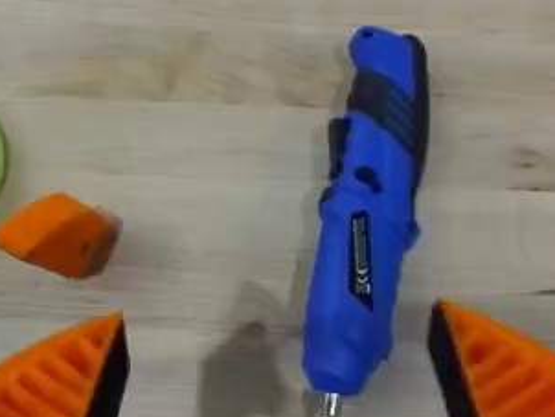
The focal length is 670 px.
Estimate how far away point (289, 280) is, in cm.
39.4
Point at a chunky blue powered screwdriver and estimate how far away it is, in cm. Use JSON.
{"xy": [379, 131], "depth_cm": 36.2}
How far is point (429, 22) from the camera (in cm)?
40.8
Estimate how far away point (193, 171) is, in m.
0.402
